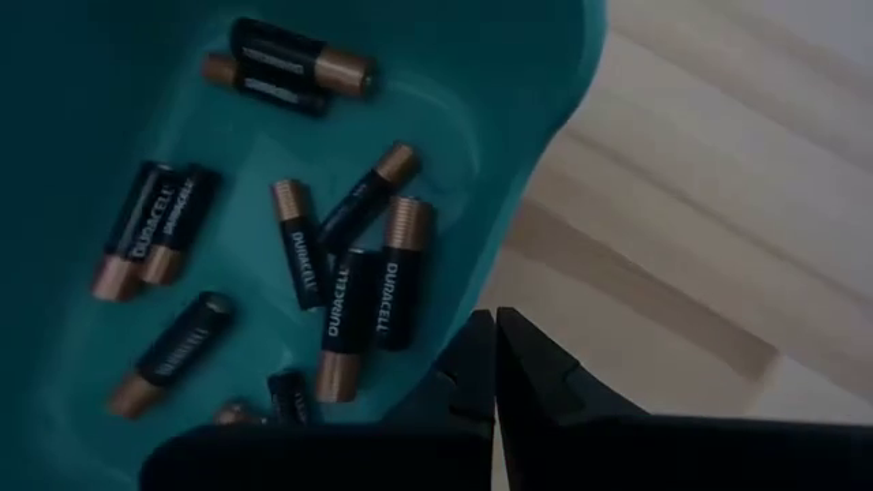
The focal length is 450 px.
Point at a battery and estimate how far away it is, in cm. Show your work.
Pixel: (138, 222)
Opposite edges: (108, 301), (160, 164)
Size in the image = √((160 - 108)² + (301 - 164)²) = 147 px
Actual size ≈ 4.6 cm
Distance from the camera = focal length · actual size / size in the image = 450 · 4.6 / 147 = 14.1 cm
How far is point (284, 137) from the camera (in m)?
0.14
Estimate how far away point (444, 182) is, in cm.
13.9
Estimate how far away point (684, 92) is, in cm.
14.8
